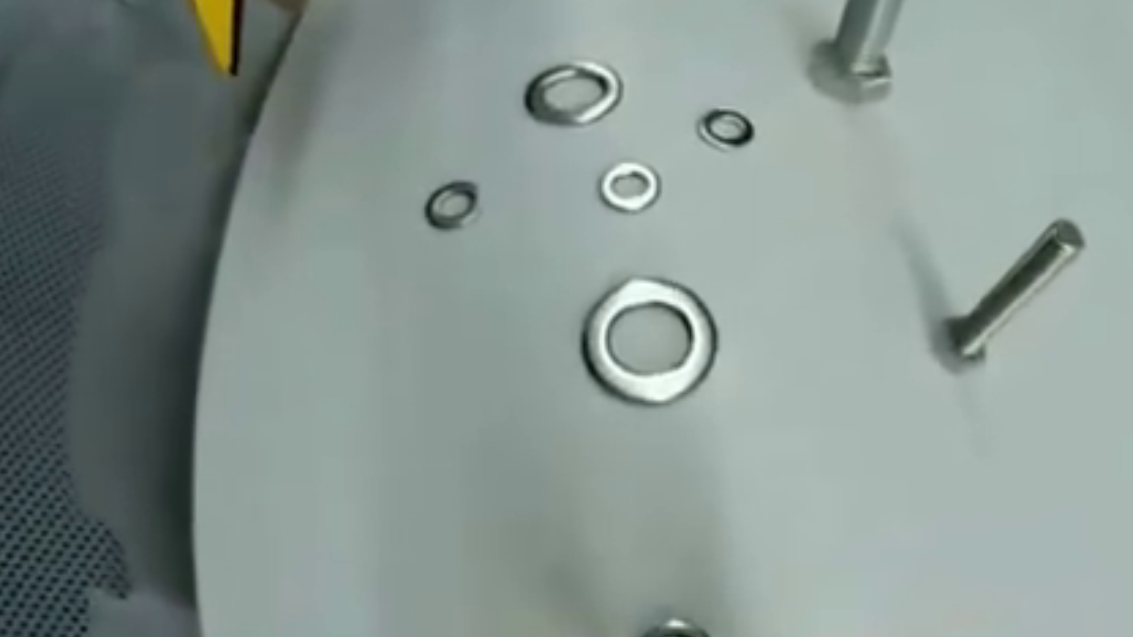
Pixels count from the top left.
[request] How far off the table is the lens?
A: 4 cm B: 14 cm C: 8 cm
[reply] B
